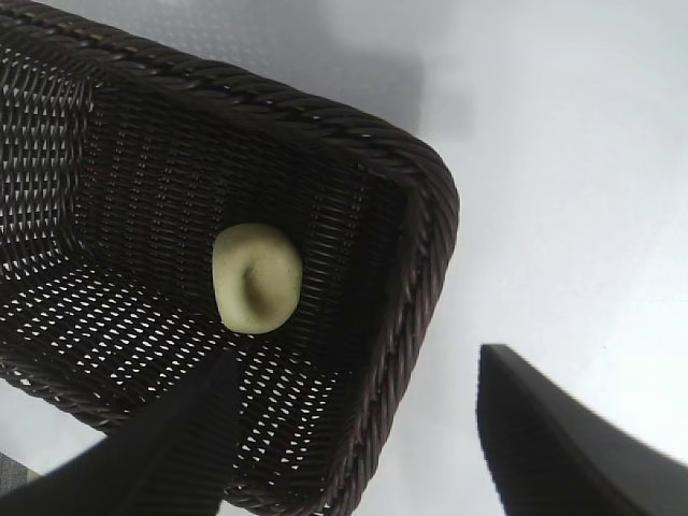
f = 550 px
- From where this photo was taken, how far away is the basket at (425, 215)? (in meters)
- The range from the camera to the basket at (425, 215) is 0.202 meters.
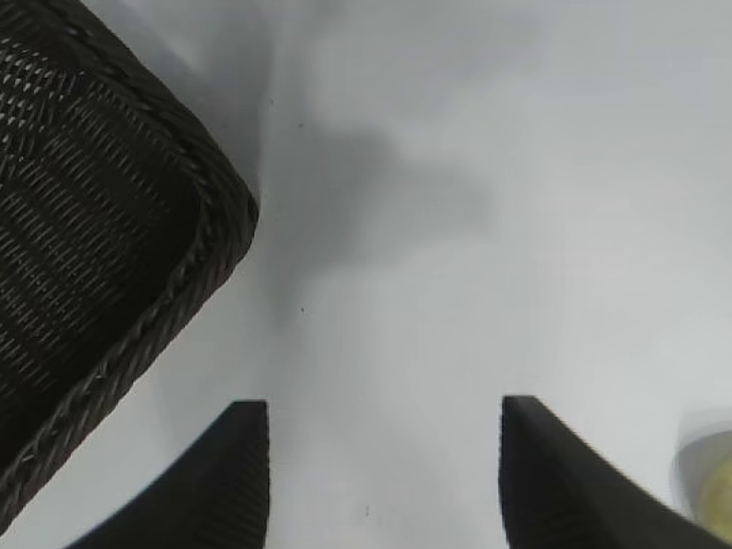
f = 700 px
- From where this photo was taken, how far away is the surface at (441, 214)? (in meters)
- The range from the camera to the surface at (441, 214) is 0.324 meters.
